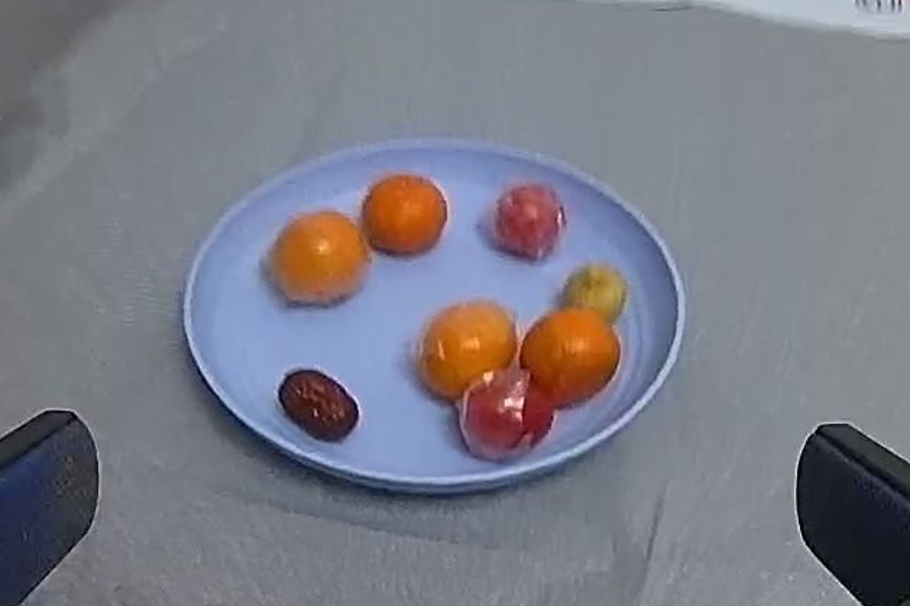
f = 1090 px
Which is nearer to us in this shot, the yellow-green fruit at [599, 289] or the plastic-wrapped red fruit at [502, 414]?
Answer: The plastic-wrapped red fruit is nearer the lens.
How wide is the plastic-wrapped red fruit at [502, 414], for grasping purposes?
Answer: Around 34 mm across.
